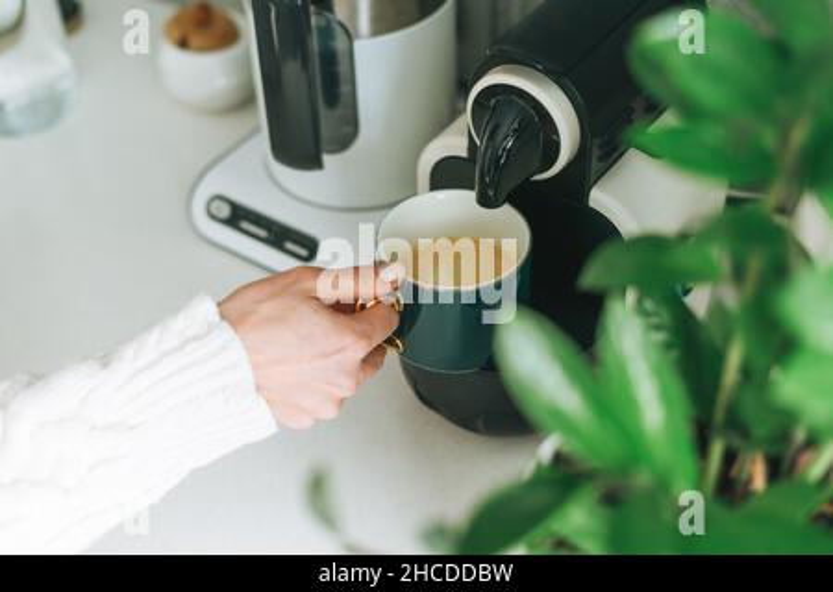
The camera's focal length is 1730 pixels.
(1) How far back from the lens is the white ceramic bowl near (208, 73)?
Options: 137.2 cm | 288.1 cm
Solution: 137.2 cm
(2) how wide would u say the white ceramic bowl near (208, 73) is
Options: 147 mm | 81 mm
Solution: 81 mm
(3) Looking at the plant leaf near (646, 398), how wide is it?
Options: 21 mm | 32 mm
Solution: 32 mm
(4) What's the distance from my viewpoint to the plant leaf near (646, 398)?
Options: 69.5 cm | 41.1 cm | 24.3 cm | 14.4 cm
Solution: 69.5 cm
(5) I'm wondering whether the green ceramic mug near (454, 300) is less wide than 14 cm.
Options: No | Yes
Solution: Yes
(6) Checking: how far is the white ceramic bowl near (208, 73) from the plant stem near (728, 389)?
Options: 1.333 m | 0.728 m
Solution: 0.728 m
